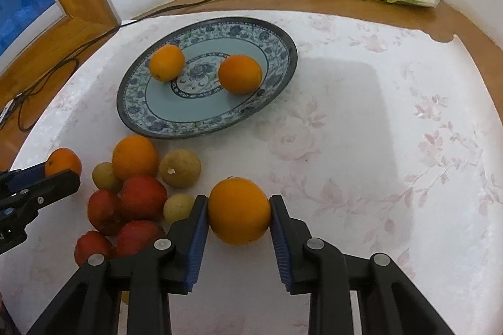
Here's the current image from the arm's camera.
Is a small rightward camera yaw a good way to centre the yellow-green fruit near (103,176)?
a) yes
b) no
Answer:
b) no
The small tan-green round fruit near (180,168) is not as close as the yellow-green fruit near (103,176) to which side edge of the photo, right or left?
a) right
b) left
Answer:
b) left
